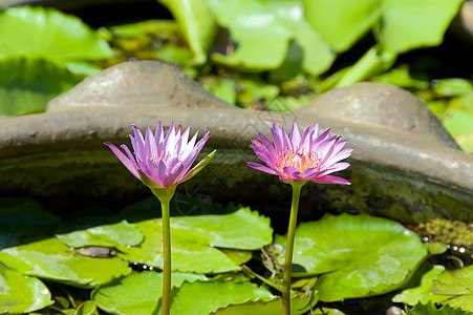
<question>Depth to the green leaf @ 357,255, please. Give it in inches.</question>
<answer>52.1 inches</answer>
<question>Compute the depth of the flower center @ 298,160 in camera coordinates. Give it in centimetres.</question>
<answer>101.2 centimetres</answer>
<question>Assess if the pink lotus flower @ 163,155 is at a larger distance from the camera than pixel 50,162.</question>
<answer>no</answer>
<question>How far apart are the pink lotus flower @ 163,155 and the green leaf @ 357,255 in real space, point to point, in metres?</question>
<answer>0.404 metres</answer>
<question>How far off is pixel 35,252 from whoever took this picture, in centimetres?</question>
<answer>130.6 centimetres</answer>
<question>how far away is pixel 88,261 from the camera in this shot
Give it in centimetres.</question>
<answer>131.1 centimetres</answer>
